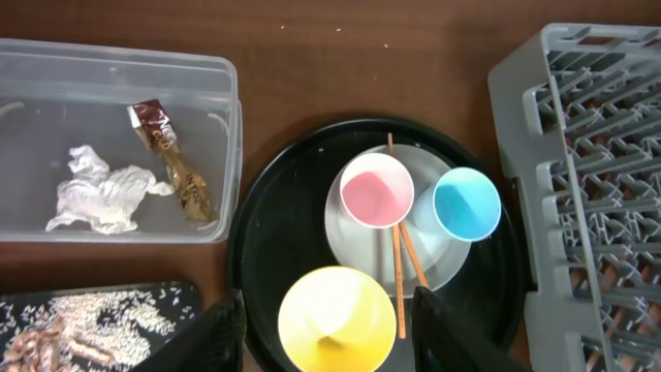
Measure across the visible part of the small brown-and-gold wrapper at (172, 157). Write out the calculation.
Actual span ≈ 15.2 cm
Edge pixels: (140, 103), (210, 220)
Span in pixels = √((210 - 140)² + (220 - 103)²) = 136 px
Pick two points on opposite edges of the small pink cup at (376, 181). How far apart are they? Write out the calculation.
Actual span ≈ 7.7 cm
Edge pixels: (376, 153), (376, 227)
Span in pixels = 227 - 153 = 74 px
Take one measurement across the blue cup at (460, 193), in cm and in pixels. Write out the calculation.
Actual span ≈ 7.5 cm
Edge pixels: (451, 236), (466, 168)
Span in pixels = √((466 - 451)² + (236 - 168)²) = 70 px
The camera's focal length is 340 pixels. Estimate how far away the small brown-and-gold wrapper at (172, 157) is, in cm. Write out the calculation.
Depth = focal length × actual span / span in pixels = 340 × 15.2 / 136 = 38.0 cm
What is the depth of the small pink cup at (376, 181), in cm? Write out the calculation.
Depth = focal length × actual span / span in pixels = 340 × 7.7 / 74 = 35.4 cm
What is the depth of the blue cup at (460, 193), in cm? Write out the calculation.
Depth = focal length × actual span / span in pixels = 340 × 7.5 / 70 = 36.4 cm
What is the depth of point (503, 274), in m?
0.43
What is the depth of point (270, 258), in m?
0.40
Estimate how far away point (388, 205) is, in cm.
35.4
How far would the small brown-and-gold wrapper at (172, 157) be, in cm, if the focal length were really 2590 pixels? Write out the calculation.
Depth = focal length × actual span / span in pixels = 2590 × 15.2 / 136 = 289.5 cm
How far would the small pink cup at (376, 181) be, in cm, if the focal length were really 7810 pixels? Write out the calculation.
Depth = focal length × actual span / span in pixels = 7810 × 7.7 / 74 = 812.7 cm
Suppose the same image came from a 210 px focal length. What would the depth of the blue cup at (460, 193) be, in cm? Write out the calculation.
Depth = focal length × actual span / span in pixels = 210 × 7.5 / 70 = 22.5 cm
